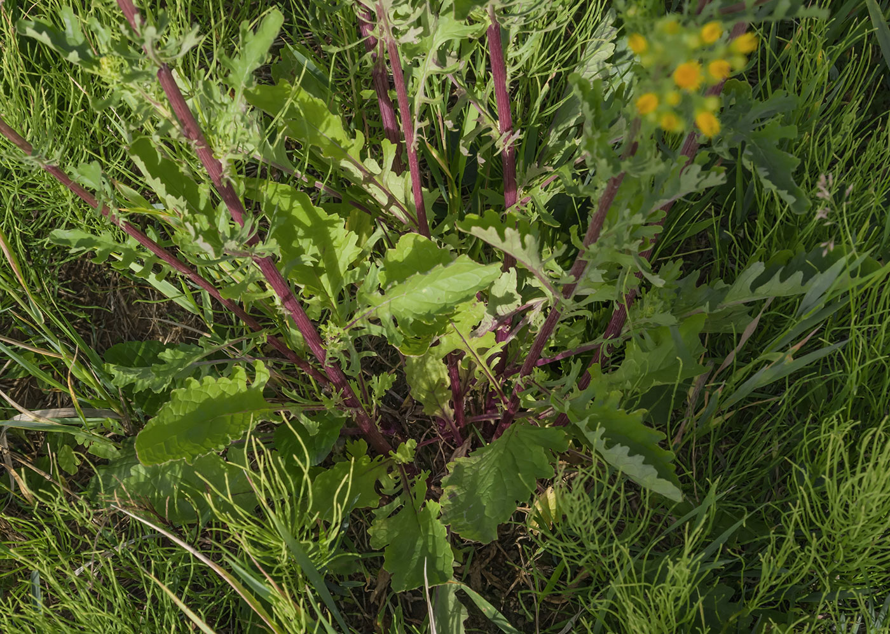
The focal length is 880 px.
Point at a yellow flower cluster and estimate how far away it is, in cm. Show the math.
Position in the image: (685, 72)
Edge pixels: (648, 120), (722, 24)
Apparent size = √((722 - 648)² + (120 - 24)²) = 121 px
Physical size ≈ 4.6 cm
Depth = focal length · physical size / apparent size = 880 · 4.6 / 121 = 33.5 cm
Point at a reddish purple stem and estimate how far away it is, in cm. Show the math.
Position in the image: (633, 295)
Edge pixels: (565, 423), (740, 25)
Apparent size = √((740 - 565)² + (423 - 25)²) = 435 px
Physical size ≈ 25.7 cm
Depth = focal length · physical size / apparent size = 880 · 25.7 / 435 = 52.0 cm
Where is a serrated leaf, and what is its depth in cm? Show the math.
Position in the image: (173, 485)
Edge pixels: (91, 481), (251, 490)
Apparent size = √((251 - 91)² + (490 - 481)²) = 160 px
Physical size ≈ 10.2 cm
Depth = focal length · physical size / apparent size = 880 · 10.2 / 160 = 56.1 cm
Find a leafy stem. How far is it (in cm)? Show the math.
Position in the image: (380, 84)
Edge pixels: (362, 7), (400, 173)
Apparent size = √((400 - 362)² + (173 - 7)²) = 170 px
Physical size ≈ 10.5 cm
Depth = focal length · physical size / apparent size = 880 · 10.5 / 170 = 54.4 cm
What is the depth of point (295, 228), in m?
0.505
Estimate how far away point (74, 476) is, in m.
0.635
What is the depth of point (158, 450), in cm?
48.4
